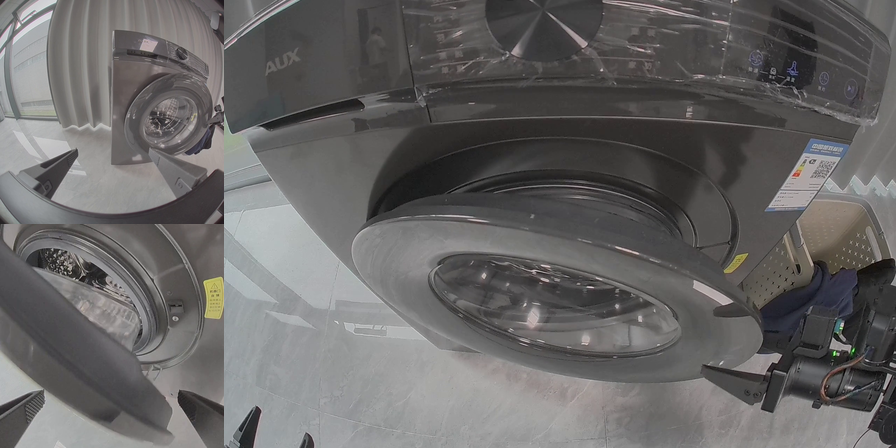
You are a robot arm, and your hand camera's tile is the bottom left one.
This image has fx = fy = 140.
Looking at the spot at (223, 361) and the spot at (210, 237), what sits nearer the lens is the spot at (210, 237).
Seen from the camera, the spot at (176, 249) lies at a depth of 3 in.
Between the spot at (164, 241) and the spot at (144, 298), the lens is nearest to the spot at (164, 241).
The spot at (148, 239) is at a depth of 4 in.
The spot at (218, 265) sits 3 in from the camera.
